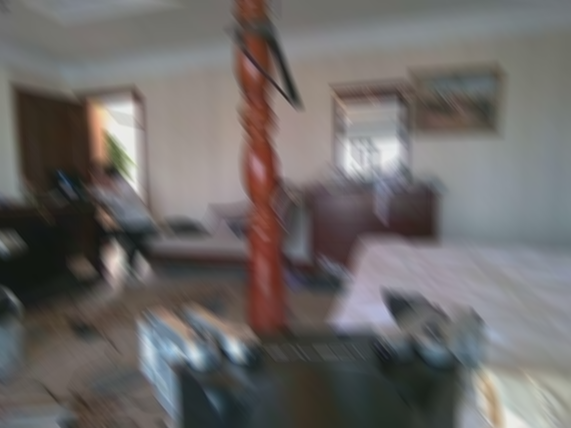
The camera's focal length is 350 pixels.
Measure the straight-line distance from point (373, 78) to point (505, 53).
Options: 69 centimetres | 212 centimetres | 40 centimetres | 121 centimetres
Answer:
121 centimetres
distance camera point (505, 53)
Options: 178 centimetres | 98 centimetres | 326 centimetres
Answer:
326 centimetres
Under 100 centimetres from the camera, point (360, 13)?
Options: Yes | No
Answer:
No
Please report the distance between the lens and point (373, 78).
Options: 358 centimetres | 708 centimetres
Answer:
358 centimetres
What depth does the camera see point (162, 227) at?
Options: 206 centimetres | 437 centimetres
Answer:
437 centimetres
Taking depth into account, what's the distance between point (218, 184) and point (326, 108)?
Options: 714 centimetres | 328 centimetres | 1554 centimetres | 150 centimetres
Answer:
150 centimetres
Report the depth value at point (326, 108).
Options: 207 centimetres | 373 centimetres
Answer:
373 centimetres
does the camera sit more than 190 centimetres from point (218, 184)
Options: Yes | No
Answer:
Yes
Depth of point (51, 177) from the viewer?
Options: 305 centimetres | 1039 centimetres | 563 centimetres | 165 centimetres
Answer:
305 centimetres
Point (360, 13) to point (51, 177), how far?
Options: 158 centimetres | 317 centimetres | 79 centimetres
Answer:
317 centimetres
